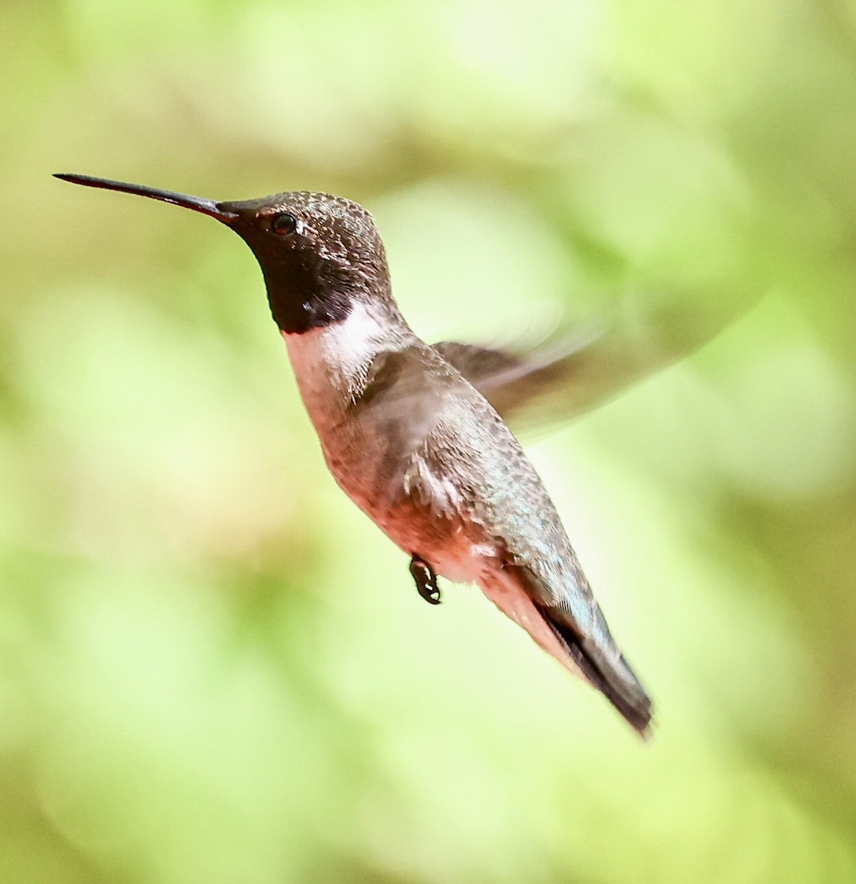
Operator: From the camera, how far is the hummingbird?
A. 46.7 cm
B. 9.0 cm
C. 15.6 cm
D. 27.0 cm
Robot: C.
